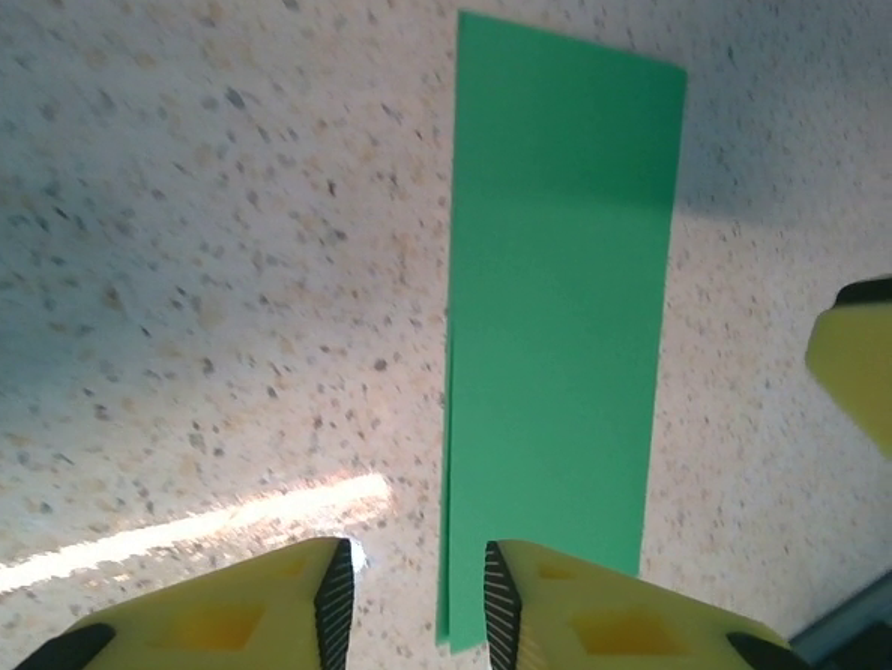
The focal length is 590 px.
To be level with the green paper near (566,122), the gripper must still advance 12.8 cm.
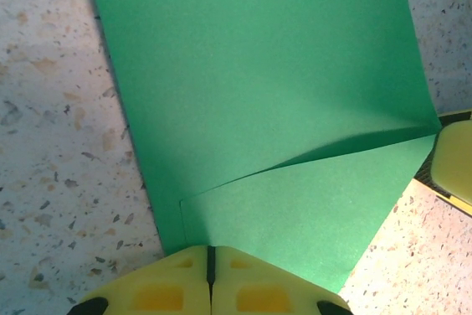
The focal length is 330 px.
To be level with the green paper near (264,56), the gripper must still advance 2.6 cm.
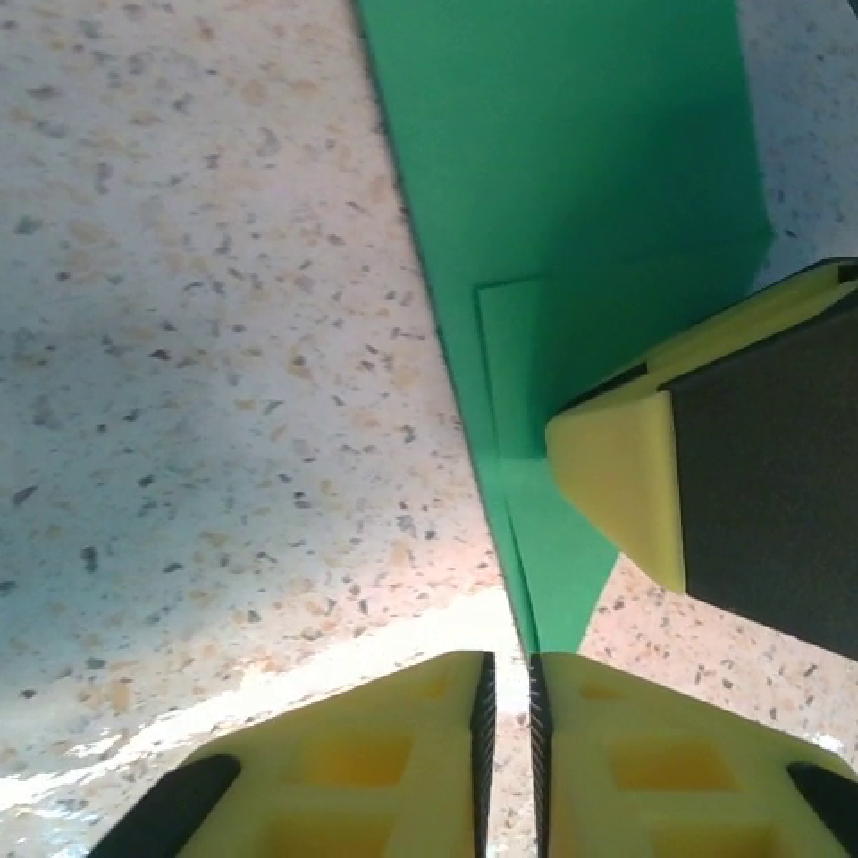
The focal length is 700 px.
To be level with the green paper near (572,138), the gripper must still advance 9.7 cm.
